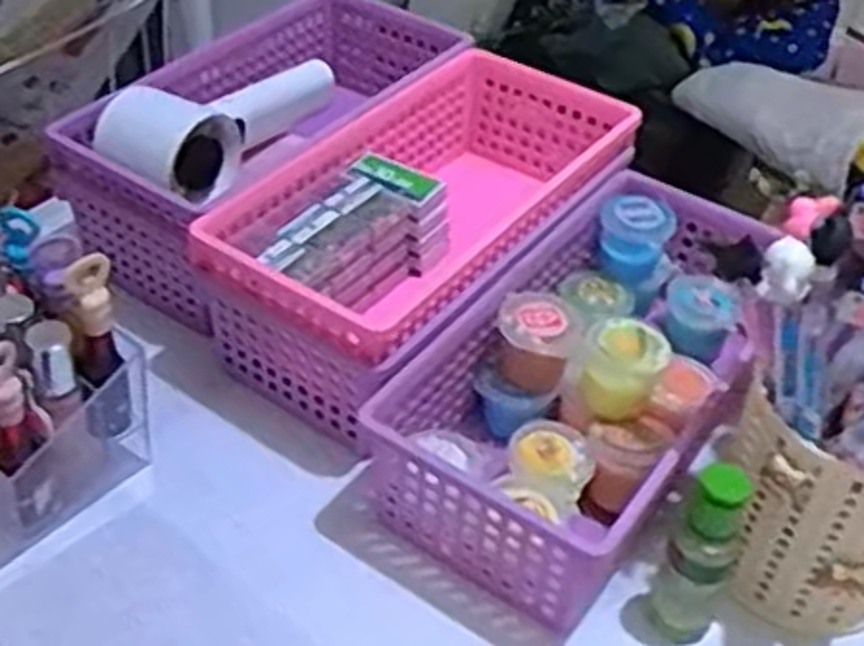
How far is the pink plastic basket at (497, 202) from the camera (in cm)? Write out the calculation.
Edge pixels: (533, 69), (234, 377)
Physical size ≈ 22.7 cm
Size in the image = √((533 − 234)² + (377 − 69)²) = 429 px
Focal length ≈ 1130 px
Distance = focal length × physical size / size in the image = 1130 × 22.7 / 429 = 59.8 cm
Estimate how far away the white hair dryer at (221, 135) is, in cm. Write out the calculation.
Edge pixels: (91, 135), (330, 100)
Physical size ≈ 13.3 cm
Size in the image = √((330 − 91)² + (135 − 100)²) = 242 px
Distance = focal length × physical size / size in the image = 1130 × 13.3 / 242 = 62.1 cm
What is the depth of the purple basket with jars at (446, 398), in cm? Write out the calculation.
Edge pixels: (690, 193), (436, 561)
Physical size ≈ 21.2 cm
Size in the image = √((690 − 436)² + (561 − 193)²) = 447 px
Distance = focal length × physical size / size in the image = 1130 × 21.2 / 447 = 53.6 cm
